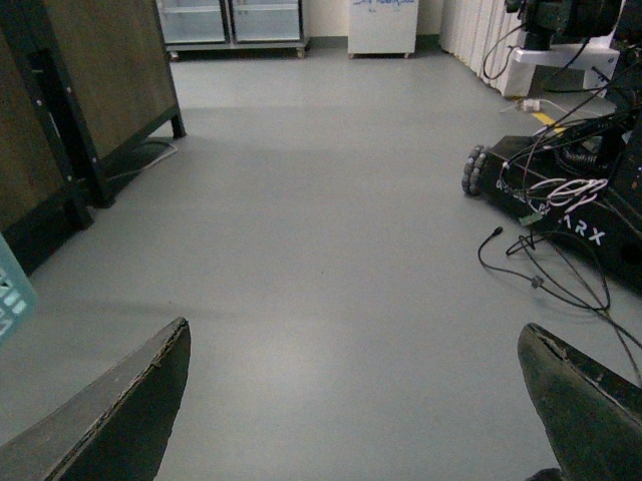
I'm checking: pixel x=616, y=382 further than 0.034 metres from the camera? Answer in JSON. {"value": true}
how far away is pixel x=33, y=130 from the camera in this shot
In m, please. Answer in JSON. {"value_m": 0.962}
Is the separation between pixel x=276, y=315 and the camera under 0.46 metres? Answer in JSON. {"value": false}
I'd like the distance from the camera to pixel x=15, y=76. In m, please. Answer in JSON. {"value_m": 0.917}
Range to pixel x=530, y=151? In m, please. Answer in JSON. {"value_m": 1.024}
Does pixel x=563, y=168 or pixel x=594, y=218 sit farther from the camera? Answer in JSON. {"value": "pixel x=563, y=168"}
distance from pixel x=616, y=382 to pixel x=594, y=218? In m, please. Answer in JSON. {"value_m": 0.928}
